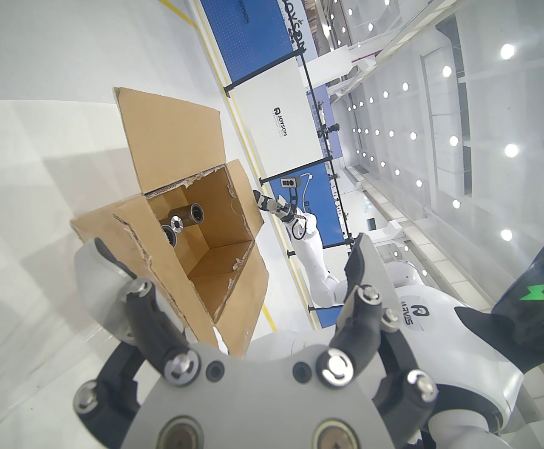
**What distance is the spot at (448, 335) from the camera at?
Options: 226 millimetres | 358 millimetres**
358 millimetres

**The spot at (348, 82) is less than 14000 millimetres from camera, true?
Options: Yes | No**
Yes

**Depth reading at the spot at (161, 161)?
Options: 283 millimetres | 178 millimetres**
283 millimetres

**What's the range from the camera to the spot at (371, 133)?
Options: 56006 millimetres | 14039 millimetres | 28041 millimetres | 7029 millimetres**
7029 millimetres

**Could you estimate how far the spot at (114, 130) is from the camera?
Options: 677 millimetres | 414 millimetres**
414 millimetres

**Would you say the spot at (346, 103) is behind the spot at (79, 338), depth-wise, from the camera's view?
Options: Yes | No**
Yes

